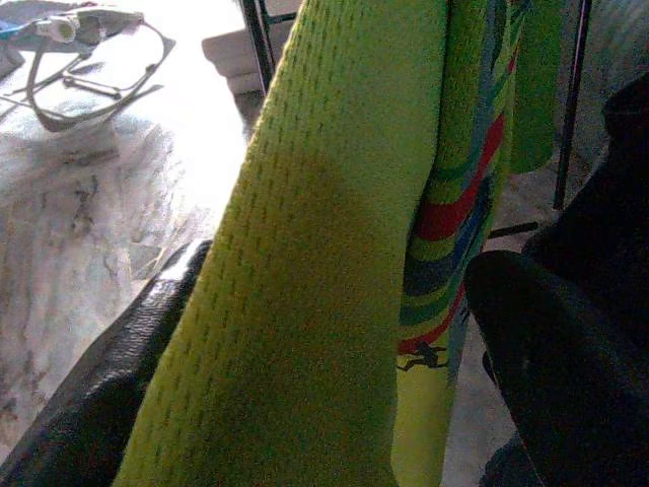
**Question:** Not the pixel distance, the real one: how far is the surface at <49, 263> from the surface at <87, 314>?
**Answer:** 20.1 centimeters or so.

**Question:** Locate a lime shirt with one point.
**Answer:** <305, 264>

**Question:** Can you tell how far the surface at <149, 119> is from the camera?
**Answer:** Roughly 129.2 centimeters.

